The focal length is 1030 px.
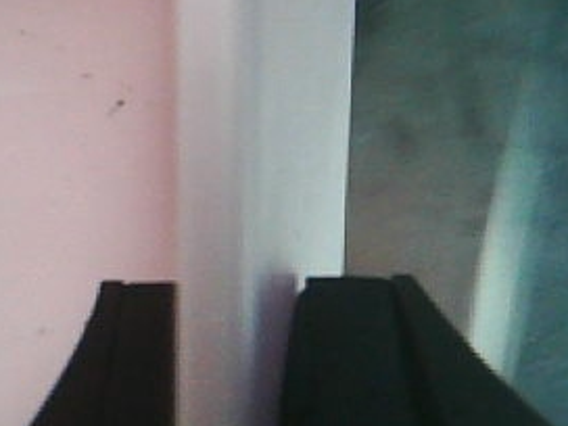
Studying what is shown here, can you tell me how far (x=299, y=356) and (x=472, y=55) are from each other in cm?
19.4

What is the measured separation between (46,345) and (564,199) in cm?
14.7

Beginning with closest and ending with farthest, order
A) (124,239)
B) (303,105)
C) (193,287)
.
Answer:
(193,287) < (303,105) < (124,239)

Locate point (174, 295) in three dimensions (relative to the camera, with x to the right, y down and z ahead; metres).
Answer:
(-0.010, 0.008, 0.099)

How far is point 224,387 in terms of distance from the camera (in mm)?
85

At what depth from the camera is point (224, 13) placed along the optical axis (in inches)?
3.28

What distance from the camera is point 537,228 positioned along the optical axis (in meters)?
0.278

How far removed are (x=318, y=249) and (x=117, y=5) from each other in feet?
0.193

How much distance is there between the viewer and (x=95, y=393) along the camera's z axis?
93mm

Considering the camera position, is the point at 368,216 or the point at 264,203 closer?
the point at 264,203

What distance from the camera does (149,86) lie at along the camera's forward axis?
0.188 metres

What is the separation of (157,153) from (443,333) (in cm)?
10.2

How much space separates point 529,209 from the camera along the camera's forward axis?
278 millimetres

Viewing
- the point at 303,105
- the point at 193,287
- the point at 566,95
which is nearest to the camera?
the point at 193,287

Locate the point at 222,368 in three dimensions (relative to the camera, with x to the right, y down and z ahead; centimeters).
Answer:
(-0.5, 1.2, 8.5)

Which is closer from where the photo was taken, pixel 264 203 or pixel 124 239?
pixel 264 203

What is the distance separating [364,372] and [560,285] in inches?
7.53

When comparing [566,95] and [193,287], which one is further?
[566,95]

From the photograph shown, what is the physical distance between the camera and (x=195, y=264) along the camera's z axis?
87 mm

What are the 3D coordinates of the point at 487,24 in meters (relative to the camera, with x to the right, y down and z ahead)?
(0.056, -0.051, 0.280)

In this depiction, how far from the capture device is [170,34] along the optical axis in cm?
19.7

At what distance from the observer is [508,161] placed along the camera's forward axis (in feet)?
0.913
